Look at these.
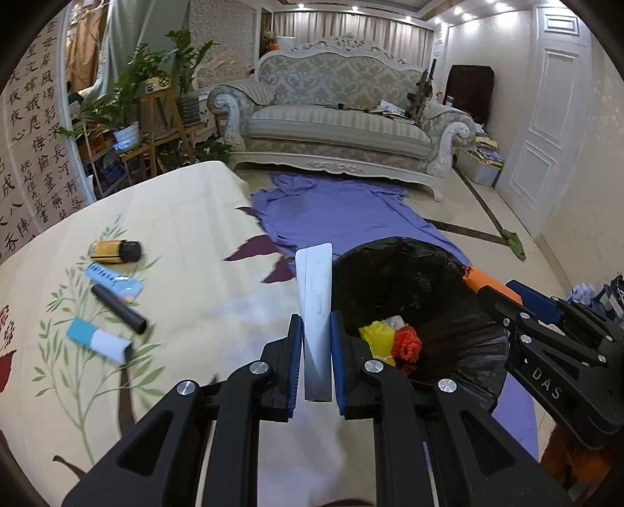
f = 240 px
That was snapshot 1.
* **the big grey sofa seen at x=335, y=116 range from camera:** 52 inches
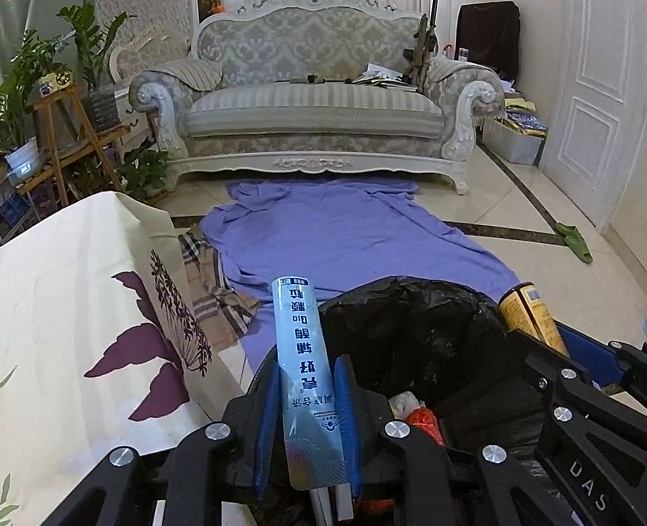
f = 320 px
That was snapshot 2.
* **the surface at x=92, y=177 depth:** 44 inches
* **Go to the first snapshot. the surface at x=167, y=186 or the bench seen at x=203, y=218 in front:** the bench seen at x=203, y=218
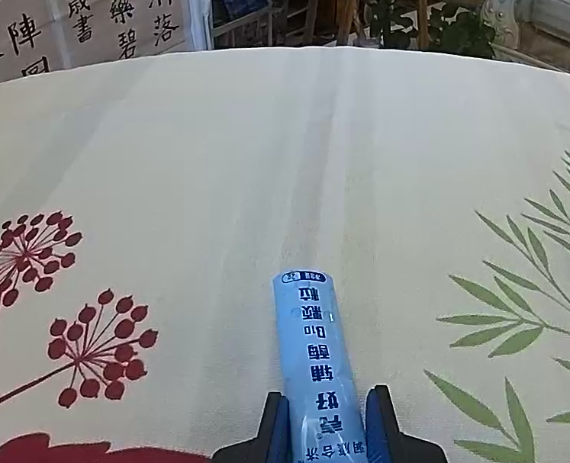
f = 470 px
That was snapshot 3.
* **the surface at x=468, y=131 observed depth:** 9 inches
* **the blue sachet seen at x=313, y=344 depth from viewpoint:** 5 inches
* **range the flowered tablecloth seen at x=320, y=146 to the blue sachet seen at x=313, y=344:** 5 inches
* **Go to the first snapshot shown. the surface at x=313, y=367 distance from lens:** 4 inches
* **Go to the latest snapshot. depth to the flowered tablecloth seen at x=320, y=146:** 9 inches
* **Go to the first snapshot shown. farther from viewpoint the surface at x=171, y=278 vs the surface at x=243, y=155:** the surface at x=243, y=155
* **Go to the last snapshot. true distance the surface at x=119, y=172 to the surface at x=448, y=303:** 6 inches
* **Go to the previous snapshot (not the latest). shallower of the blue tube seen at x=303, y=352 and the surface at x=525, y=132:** the blue tube seen at x=303, y=352
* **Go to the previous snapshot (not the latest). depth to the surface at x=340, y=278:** 43 inches
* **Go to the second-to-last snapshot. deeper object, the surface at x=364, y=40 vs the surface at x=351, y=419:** the surface at x=364, y=40
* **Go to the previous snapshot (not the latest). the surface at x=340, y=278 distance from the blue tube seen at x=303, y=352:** 38 inches
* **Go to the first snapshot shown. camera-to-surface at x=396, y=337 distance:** 13 inches
